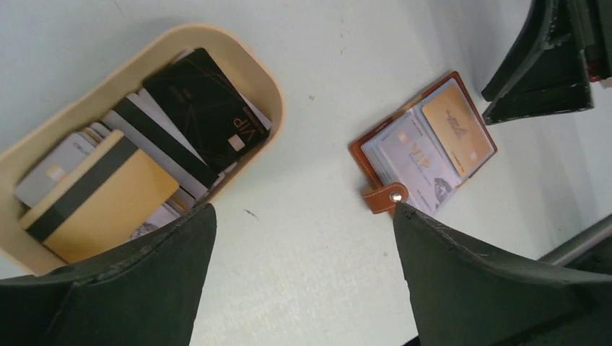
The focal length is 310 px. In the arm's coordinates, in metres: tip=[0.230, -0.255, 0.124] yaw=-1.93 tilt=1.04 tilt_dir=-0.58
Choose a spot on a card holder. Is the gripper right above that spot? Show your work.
Card holder: at (381, 198)
Spot straight below the gripper: (257, 210)
Gap right in the image ≈ 0.105 m
Gap up in the image ≈ 0.011 m
Image right, in the arm's axes = (cos(yaw), sin(yaw)) = (cos(-1.93), sin(-1.93)) = (-0.352, -0.936)
Image up, in the arm's axes = (-sin(yaw), cos(yaw)) = (0.936, -0.352)
Move = gap right × image right + gap up × image up = 0.105 × (-0.352, -0.936) + 0.011 × (0.936, -0.352) = (-0.027, -0.102) m
Target = tip + move = (0.230, -0.255) + (-0.027, -0.102) = (0.203, -0.357) m
Distance to move = √((-0.027)² + (-0.102)²) = 0.106 m
Lined up (within 0.02 m)? 0.106 ≥ 0.02, so no
